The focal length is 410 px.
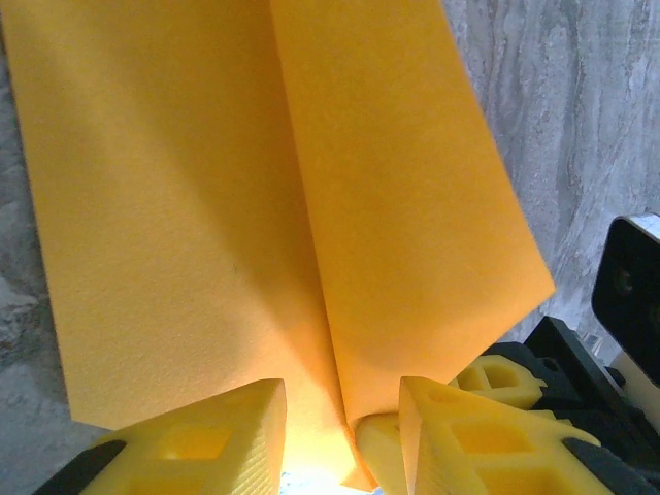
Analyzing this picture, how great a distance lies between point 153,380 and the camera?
8.4cm

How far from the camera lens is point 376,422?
13.1 centimetres

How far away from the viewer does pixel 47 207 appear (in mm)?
62

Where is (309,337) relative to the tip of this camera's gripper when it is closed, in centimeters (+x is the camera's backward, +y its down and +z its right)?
(-2.4, -0.9, -0.9)

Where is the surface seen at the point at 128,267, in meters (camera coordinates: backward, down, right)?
(-0.073, 0.004, -0.038)

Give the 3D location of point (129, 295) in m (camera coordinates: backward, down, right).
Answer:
(-0.075, 0.009, -0.038)

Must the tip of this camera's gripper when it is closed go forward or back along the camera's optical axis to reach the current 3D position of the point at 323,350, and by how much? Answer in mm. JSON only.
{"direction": "forward", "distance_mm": 31}

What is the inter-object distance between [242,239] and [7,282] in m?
0.042

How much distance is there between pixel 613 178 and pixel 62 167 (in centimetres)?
41.9

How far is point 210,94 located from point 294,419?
0.312 ft

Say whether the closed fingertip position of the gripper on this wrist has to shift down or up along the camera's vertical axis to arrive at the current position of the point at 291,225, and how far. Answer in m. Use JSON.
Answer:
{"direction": "up", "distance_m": 0.041}

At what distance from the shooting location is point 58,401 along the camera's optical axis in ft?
0.234

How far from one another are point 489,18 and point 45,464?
169 millimetres

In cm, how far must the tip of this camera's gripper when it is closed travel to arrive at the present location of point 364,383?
2.6

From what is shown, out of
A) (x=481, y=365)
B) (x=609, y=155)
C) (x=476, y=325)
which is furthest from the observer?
(x=609, y=155)

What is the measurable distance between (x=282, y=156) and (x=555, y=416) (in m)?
0.117

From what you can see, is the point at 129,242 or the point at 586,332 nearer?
the point at 129,242

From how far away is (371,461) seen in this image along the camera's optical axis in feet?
0.441

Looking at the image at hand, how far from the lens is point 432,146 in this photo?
0.280ft

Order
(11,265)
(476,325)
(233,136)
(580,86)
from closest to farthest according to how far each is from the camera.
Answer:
(11,265), (233,136), (476,325), (580,86)

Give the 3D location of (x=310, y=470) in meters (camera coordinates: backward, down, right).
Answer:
(-0.139, 0.077, -0.008)

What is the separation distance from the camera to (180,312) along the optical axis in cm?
8.4

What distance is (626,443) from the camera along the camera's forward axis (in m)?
0.120

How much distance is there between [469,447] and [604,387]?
10.0 cm

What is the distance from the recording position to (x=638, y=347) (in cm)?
13.0

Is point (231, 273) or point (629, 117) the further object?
point (629, 117)

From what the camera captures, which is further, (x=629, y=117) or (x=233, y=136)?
(x=629, y=117)
